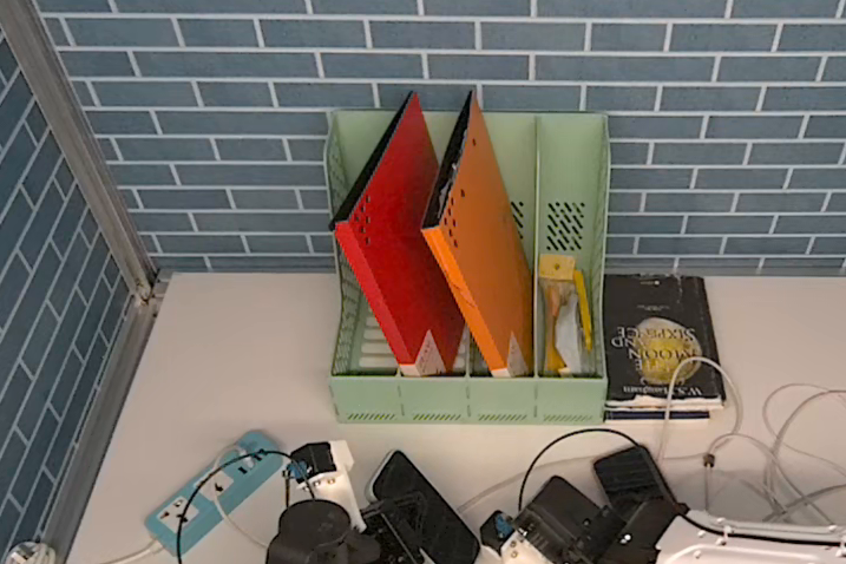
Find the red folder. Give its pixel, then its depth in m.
(379, 223), 0.885 m
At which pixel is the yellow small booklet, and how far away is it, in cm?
(568, 306), 114.1 cm
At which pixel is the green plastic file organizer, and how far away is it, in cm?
(552, 170), 109.0 cm
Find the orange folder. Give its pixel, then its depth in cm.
(470, 229), 96.1 cm
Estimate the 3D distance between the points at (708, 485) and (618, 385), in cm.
16.2
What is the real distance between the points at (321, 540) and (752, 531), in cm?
32.4
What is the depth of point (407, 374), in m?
1.014
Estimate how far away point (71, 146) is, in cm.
108.3
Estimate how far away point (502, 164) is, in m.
1.087
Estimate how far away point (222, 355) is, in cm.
114.9
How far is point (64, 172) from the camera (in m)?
1.087
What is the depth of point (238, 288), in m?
1.227
